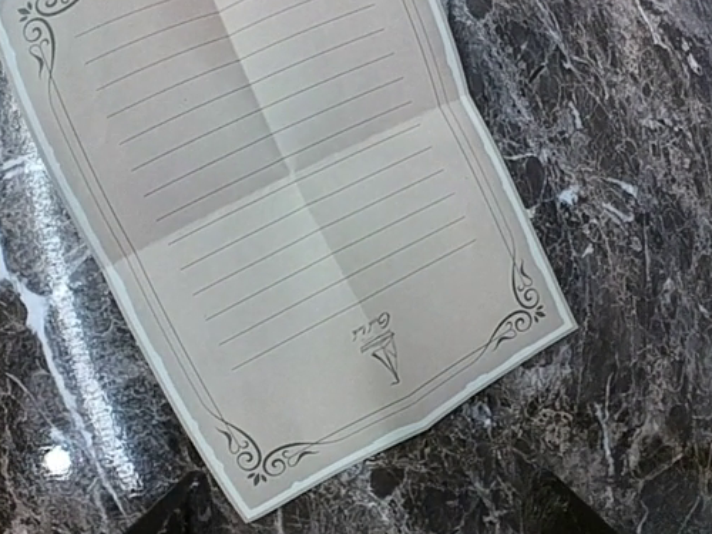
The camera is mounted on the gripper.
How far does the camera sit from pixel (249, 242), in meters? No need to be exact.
0.21 meters.
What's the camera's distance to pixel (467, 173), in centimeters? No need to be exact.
23 centimeters.
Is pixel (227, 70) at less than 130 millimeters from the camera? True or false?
False.
